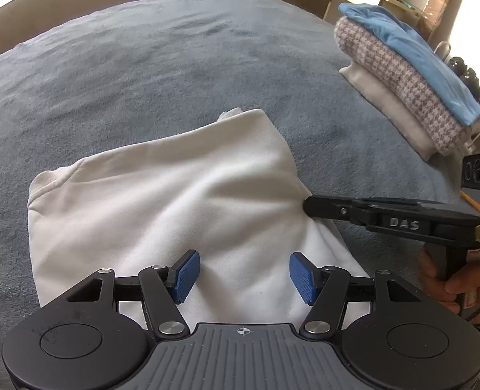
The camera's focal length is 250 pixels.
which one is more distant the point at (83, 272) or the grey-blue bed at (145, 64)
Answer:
grey-blue bed at (145, 64)
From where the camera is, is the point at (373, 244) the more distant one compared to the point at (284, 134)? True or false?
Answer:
False.
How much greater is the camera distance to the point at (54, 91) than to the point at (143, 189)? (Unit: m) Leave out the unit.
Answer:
0.093
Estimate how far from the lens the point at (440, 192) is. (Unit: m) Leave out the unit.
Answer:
0.269
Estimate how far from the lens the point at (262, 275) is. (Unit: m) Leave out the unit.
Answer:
0.160
